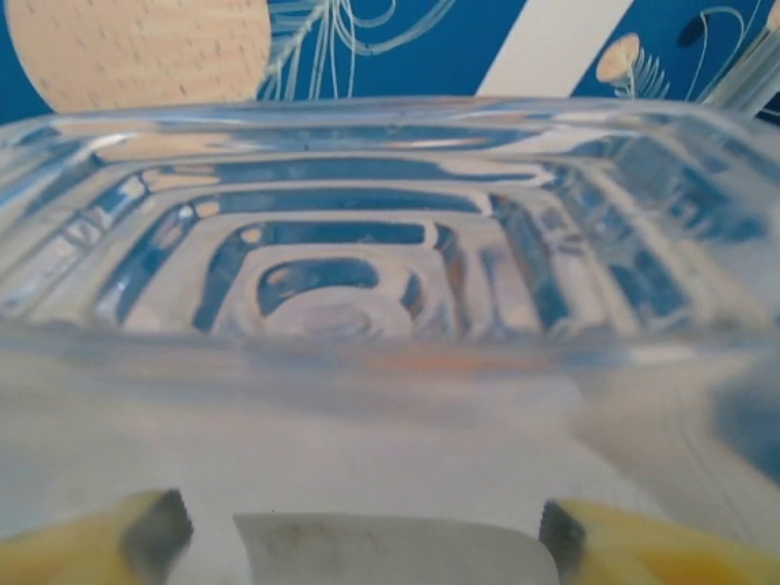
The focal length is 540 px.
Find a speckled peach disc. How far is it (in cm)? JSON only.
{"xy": [93, 54], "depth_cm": 36.3}
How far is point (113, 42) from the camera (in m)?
0.362
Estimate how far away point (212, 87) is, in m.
0.412
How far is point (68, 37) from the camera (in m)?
0.348
